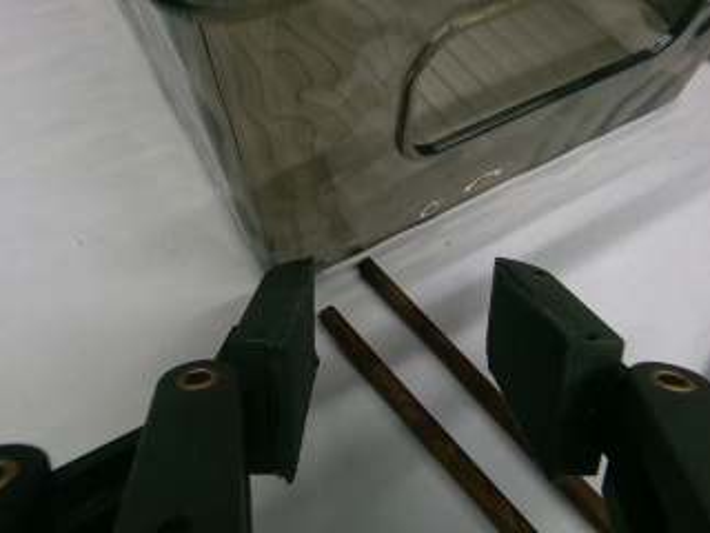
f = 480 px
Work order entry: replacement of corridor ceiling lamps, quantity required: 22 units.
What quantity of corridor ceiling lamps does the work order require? The work order requires 22 units.
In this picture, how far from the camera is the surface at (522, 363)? 0.081 m
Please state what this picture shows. The picture shows a black gripper above two dark brown wooden sticks on a white surface, with a translucent smoky-grey container behind them.
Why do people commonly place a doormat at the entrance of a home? People place a doormat there so that dirt and moisture can be wiped from shoes before entering.
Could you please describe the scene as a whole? A pair of black gripper jaws extends into view from the lower edge of the image, above a pale surface. Two slender brown sticks lie roughly parallel to each other beneath the jaws. Beyond them stands a see-through, grey-tinted container with a rounded opening in its side.
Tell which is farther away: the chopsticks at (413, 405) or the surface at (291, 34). the chopsticks at (413, 405)
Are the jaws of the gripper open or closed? They are open.
